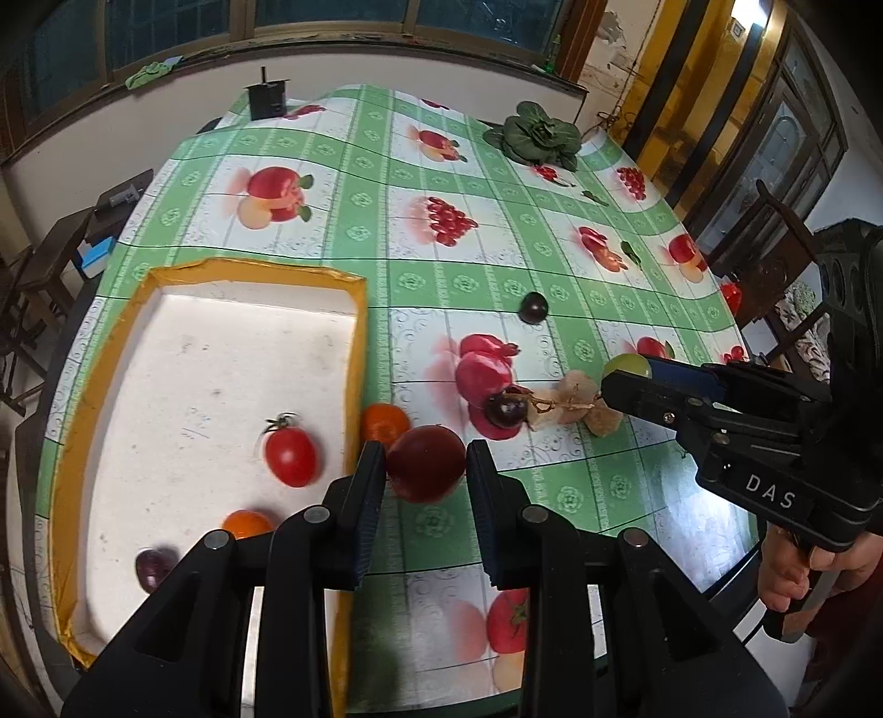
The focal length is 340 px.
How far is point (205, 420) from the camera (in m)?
0.189
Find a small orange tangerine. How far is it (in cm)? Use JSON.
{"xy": [384, 423], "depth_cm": 18.8}
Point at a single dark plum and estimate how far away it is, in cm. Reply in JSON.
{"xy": [533, 307], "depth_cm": 27.6}
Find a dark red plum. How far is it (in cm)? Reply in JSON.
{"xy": [426, 463], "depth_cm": 11.4}
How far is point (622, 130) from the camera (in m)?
1.115
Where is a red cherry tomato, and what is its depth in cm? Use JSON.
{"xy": [290, 457], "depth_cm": 16.8}
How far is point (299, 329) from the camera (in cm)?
23.8
